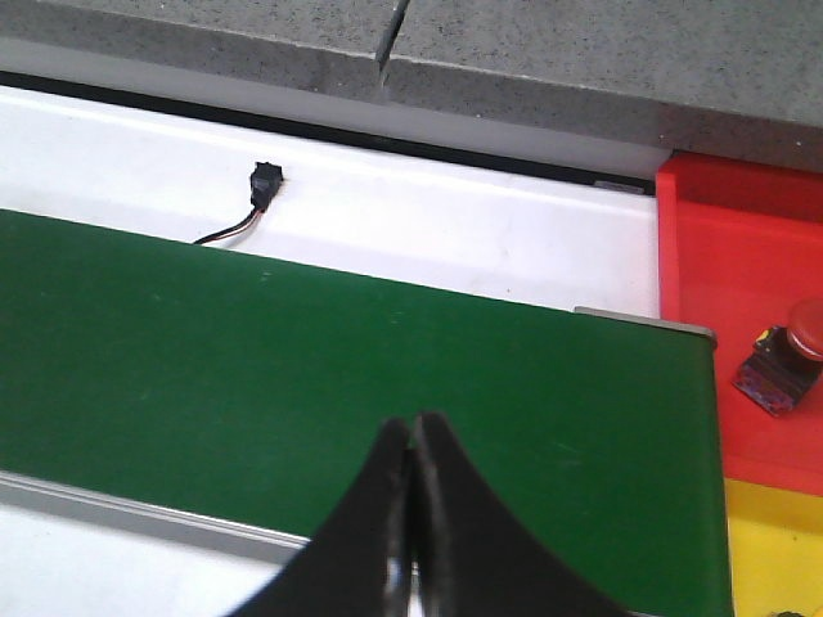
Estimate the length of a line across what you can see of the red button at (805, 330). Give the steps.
Real size ≈ 3.2 cm
Opposite edges: (805, 300), (805, 356)
Apparent size = 356 - 300 = 56 px
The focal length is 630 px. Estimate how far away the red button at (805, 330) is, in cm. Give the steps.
Depth = focal length * real size / apparent size = 630 * 3.2 / 56 = 36.0 cm
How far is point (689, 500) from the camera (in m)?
0.300
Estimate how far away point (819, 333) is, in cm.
34.7
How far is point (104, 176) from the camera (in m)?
0.496
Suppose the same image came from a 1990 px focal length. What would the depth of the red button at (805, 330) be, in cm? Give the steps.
Depth = focal length * real size / apparent size = 1990 * 3.2 / 56 = 113.7 cm
